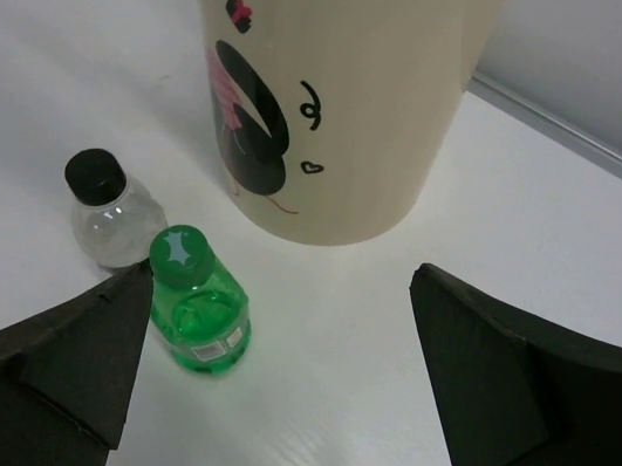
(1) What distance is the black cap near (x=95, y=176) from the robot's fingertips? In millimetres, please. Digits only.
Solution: 152
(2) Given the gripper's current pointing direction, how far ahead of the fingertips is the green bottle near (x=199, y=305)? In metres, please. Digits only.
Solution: 0.042
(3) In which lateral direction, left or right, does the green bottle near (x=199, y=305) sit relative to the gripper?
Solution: left
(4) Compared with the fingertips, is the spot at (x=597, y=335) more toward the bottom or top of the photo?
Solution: bottom
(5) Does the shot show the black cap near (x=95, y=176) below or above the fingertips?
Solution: above
